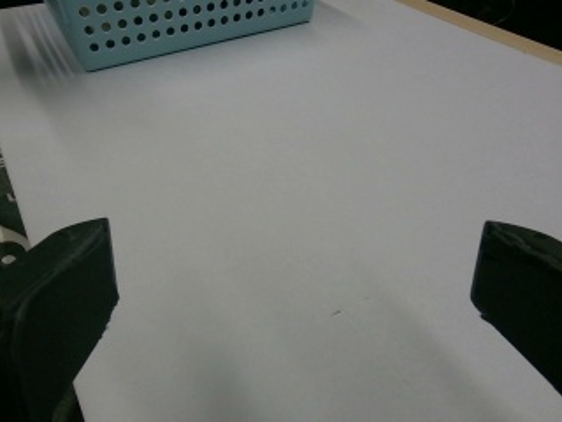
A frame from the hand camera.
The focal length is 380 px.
Q: Point (234,261) vs point (290,72): is the first one nearer the camera? Reply YES or NO.
A: YES.
Q: is point (306,340) nearer to camera compared to point (4,62)
Reply YES or NO.
A: YES.
Q: Looking at this photo, is point (338,257) or point (252,343) farther from where the picture was taken?
A: My answer is point (338,257).
Q: distance from camera to point (227,95)?
A: Approximately 0.333 m.
